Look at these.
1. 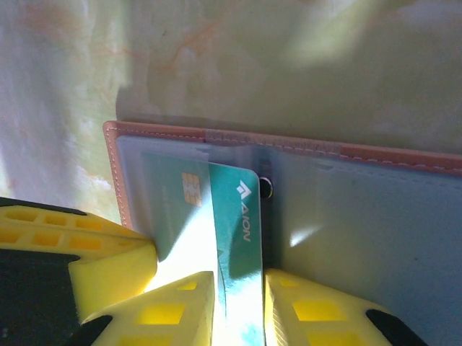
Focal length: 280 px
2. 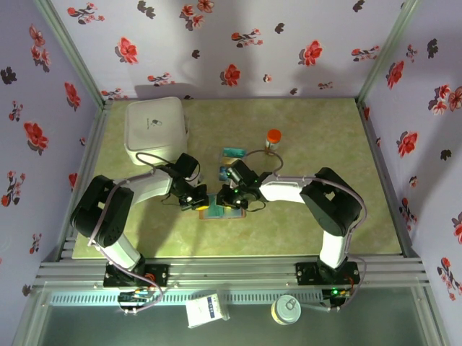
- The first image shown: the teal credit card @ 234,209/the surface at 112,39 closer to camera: the teal credit card @ 234,209
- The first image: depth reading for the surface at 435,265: 0.063 m
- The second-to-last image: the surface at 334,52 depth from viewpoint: 0.064 m
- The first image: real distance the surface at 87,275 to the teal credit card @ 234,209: 0.051 m
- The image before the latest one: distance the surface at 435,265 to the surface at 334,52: 0.054 m
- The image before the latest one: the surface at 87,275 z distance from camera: 0.088 m
